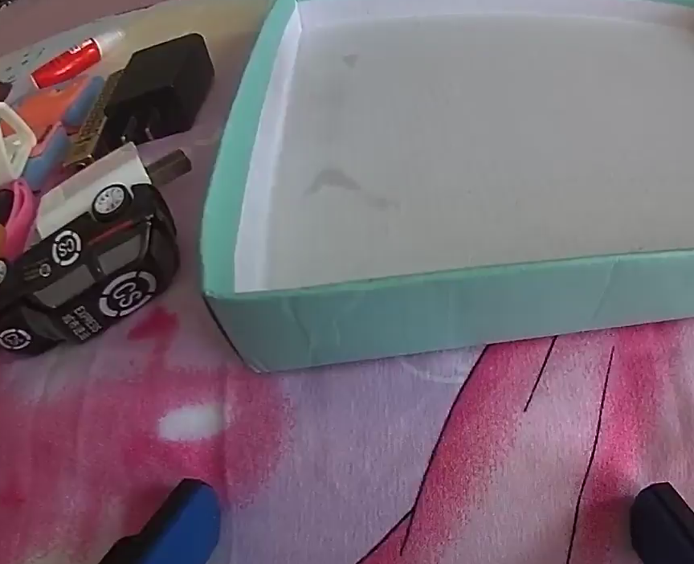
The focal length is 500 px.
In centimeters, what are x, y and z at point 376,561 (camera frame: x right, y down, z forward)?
(0.5, 5.8, 9.1)

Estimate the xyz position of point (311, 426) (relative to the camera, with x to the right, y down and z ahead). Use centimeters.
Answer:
(-0.9, 3.4, 11.3)

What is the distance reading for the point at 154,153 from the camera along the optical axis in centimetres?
20.3

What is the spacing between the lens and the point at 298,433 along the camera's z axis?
0.112m

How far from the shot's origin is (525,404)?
108 millimetres

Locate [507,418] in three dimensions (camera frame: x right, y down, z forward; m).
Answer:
(0.037, 0.031, 0.107)

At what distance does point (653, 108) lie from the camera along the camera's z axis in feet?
0.578

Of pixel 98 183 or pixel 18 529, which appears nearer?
pixel 18 529

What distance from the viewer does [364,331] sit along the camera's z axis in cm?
10.7

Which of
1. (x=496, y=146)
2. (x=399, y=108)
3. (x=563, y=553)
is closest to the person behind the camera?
(x=563, y=553)

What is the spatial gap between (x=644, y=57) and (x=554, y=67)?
0.205 ft

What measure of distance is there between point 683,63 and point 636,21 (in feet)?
0.193

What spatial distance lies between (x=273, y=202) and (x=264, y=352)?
0.212 ft

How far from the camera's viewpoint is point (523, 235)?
13.8 cm

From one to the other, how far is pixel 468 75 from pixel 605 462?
171 mm

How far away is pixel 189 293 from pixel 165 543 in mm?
79

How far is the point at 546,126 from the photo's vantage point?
0.171 metres

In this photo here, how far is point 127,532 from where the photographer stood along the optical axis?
0.100m

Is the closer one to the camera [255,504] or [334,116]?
[255,504]

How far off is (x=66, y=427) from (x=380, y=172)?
0.126m

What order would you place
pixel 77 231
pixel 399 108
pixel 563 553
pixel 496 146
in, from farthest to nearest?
pixel 399 108, pixel 496 146, pixel 77 231, pixel 563 553

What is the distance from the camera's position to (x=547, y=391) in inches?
4.31

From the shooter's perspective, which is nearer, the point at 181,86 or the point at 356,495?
the point at 356,495
